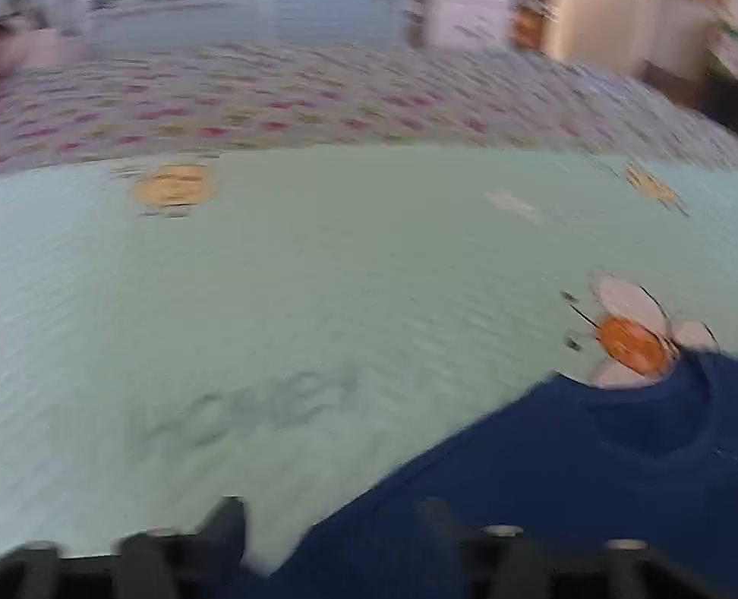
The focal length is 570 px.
Prompt: For this image, determine the depth of the surface at <250, 275>. [mm] Leave out the unit.
Response: 406

Prompt: How far into the scene is the surface at <588, 90>, counting from the camera (mm)? Leave out the unit.
Response: 1130

Prompt: How far away from the viewer does the surface at <477, 13> sit (mm)? Leave out the unit.
Response: 2088

Prompt: depth of the surface at <650, 297>
[mm] Leave out the unit.
Response: 443

